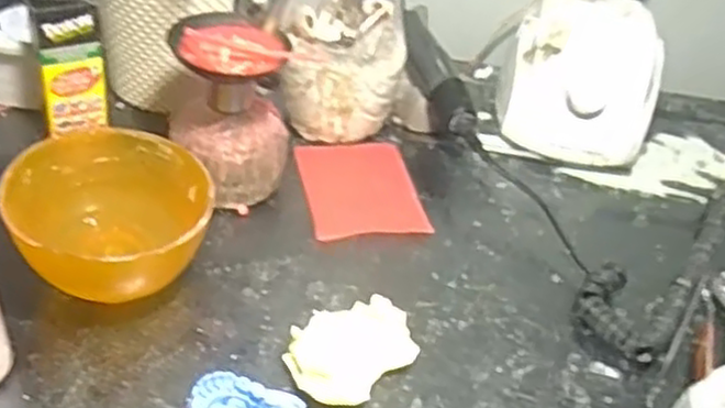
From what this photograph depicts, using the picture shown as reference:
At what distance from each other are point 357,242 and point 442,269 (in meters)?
0.056

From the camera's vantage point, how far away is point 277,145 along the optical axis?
0.513 m

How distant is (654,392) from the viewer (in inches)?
17.75

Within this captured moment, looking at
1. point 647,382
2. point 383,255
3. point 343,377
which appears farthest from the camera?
point 383,255

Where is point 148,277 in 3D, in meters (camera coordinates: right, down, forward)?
(-0.118, 0.041, 0.427)

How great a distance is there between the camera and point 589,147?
23.20 inches

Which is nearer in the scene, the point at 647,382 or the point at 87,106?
the point at 647,382

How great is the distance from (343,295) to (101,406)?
0.156 m

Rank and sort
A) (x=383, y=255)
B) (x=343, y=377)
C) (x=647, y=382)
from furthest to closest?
(x=383, y=255) → (x=647, y=382) → (x=343, y=377)

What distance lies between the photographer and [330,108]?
55.7cm

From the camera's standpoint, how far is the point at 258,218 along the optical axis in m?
0.514

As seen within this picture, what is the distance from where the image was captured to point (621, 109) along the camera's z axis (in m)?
0.586

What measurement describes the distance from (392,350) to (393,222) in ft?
0.389

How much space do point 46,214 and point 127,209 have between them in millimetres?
51

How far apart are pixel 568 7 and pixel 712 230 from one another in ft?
0.629

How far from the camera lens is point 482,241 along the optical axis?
1.748ft

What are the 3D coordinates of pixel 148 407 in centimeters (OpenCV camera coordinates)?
(-11.0, 10.5, 39.1)

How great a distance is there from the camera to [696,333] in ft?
1.602

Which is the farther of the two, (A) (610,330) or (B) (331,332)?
(A) (610,330)

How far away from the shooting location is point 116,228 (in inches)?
18.08

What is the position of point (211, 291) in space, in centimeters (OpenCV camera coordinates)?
(-9.0, 5.2, 45.8)

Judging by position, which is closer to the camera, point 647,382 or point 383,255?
point 647,382

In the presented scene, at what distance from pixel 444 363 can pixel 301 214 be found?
5.55 inches
